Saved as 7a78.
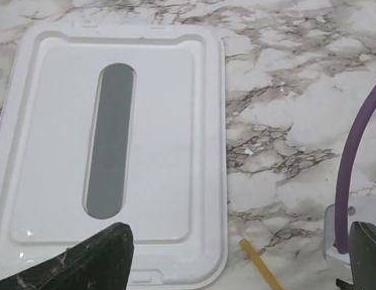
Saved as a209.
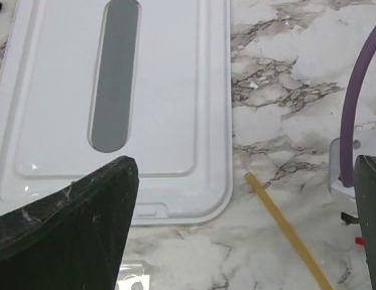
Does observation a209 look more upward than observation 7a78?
No.
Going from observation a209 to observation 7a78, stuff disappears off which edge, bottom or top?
Bottom.
